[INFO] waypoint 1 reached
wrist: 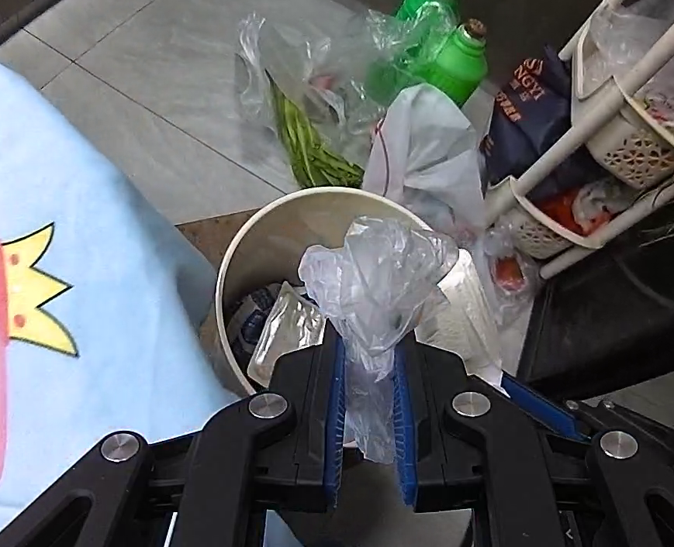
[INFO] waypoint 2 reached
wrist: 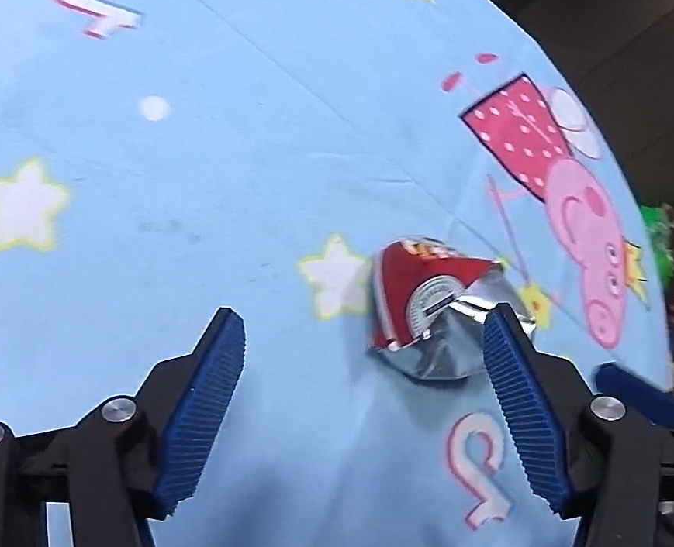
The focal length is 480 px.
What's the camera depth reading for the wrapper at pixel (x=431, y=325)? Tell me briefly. About 0.192m from the camera.
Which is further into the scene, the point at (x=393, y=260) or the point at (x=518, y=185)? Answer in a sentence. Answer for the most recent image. The more distant is the point at (x=518, y=185).
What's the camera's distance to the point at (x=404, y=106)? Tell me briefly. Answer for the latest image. Around 0.277m.
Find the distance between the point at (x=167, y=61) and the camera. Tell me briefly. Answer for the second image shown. Approximately 0.205m.
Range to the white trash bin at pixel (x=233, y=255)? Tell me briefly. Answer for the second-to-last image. Depth: 0.327m.
